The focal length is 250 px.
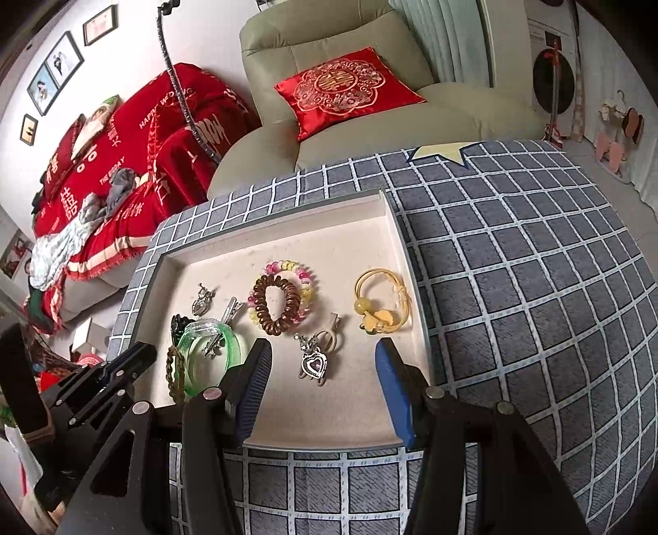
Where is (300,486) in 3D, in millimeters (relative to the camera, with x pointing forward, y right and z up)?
(135, -15, -144)

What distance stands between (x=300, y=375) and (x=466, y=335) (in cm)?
12.7

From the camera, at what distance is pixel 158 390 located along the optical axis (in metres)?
0.211

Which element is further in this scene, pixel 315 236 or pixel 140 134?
pixel 140 134

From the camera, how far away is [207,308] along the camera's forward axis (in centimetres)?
24.9

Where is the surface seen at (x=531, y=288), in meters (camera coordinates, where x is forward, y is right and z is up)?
(0.158, 0.174, -0.006)

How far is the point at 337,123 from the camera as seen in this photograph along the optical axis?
2.085 feet

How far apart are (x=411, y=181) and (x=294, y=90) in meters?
0.727

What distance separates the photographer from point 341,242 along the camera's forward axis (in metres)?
0.245

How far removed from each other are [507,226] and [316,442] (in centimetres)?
25.4

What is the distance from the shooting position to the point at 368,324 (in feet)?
0.602

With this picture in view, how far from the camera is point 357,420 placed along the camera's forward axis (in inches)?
6.00

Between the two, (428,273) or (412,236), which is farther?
(412,236)

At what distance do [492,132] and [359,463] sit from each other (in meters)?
0.685

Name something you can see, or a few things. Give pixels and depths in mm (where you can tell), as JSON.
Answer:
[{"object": "pastel bead bracelet", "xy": [287, 265]}, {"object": "brown coil tie", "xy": [284, 304]}, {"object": "cream tray", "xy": [287, 403], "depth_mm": 172}, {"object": "braided brown band", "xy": [174, 370]}, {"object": "yellow cord tie", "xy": [382, 301]}, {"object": "green bangle", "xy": [234, 350]}]

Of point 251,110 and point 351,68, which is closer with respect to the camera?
point 351,68

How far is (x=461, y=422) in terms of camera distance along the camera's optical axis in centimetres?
6.0

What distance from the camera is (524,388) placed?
0.123 m
